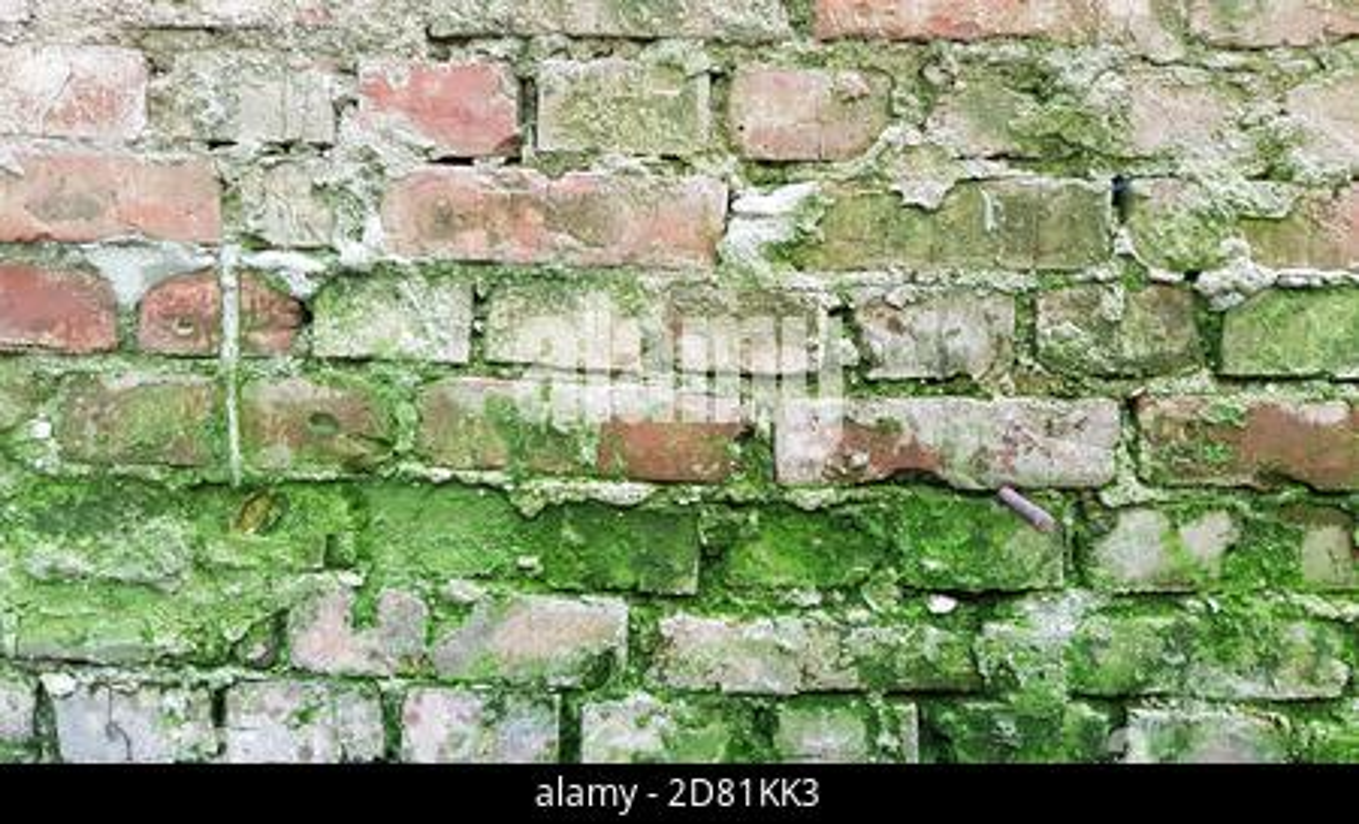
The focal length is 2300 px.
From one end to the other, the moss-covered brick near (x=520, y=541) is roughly 0.25 metres.
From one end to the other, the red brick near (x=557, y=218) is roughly 0.25 metres.
